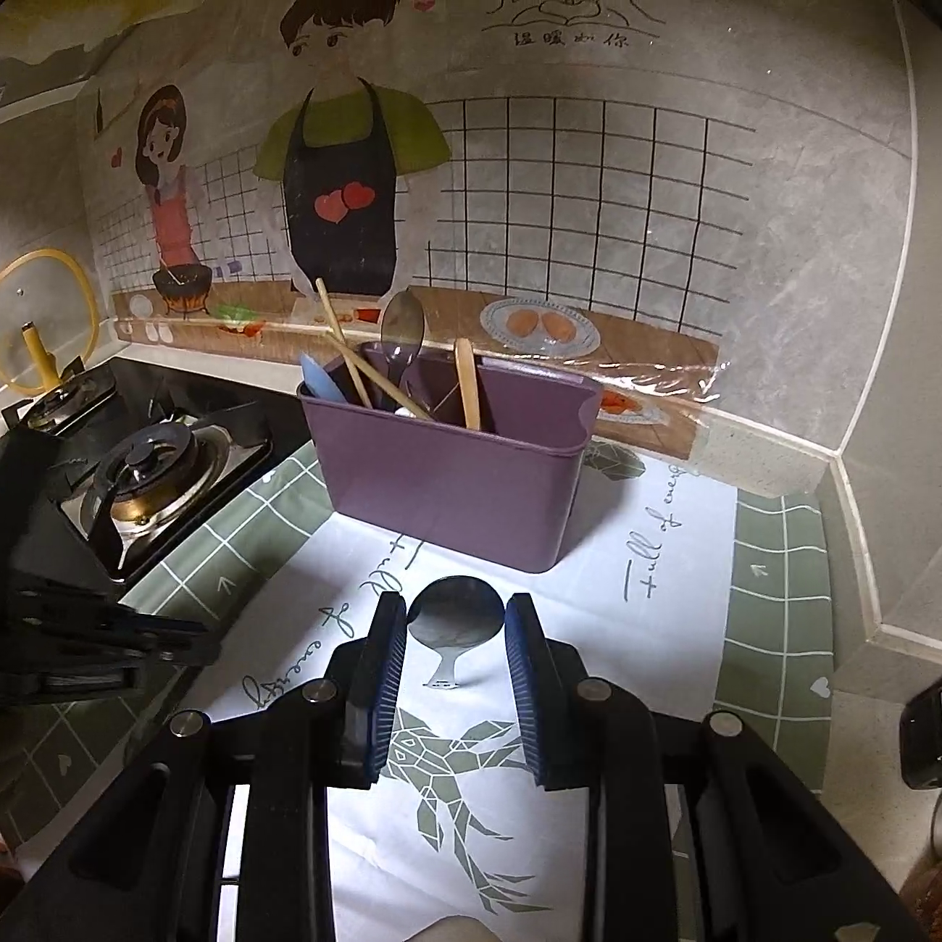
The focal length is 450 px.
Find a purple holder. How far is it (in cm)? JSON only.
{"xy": [491, 495], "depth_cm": 26.2}
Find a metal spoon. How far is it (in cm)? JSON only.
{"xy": [455, 613], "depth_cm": 15.1}
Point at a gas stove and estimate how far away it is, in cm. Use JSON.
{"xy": [157, 446], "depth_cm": 36.9}
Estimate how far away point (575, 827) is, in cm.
16.9
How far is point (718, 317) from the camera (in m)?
0.302
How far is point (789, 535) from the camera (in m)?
0.293
